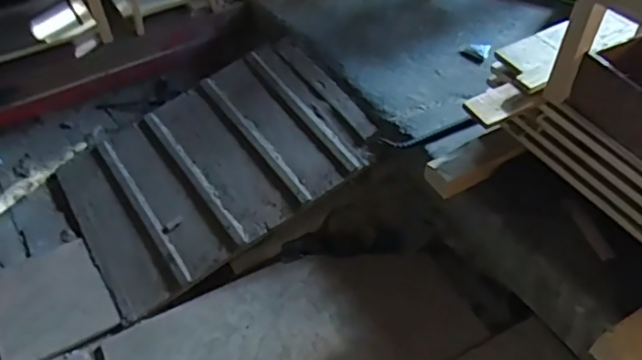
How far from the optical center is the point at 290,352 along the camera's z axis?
60.01 inches

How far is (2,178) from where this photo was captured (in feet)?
6.788

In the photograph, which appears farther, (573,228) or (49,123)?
(49,123)

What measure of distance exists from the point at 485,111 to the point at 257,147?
0.759 meters

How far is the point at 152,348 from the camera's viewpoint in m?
1.536

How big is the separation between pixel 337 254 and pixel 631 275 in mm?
774

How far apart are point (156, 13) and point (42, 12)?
0.428 metres

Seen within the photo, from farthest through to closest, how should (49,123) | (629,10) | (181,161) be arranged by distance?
(49,123)
(181,161)
(629,10)

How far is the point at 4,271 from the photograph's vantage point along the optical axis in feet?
5.726

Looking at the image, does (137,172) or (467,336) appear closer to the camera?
(467,336)

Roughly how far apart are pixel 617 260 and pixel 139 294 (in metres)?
1.227

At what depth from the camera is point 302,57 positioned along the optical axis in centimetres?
207.4

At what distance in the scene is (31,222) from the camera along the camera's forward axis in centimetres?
188.9

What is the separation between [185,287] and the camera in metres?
1.643

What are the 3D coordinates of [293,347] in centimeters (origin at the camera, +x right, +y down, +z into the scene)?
(-7.2, 43.3, 153.2)

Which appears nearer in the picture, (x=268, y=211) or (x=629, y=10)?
(x=629, y=10)

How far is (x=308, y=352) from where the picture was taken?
1.522m

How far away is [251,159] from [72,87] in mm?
860

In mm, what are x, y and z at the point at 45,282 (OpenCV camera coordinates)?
(-799, 298, 1720)

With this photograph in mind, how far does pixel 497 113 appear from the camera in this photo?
139.7cm

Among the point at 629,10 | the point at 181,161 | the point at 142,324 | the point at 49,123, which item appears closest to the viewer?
the point at 629,10

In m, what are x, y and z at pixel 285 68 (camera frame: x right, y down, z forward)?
(-0.123, -0.392, 2.075)

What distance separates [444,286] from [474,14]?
1.155 metres
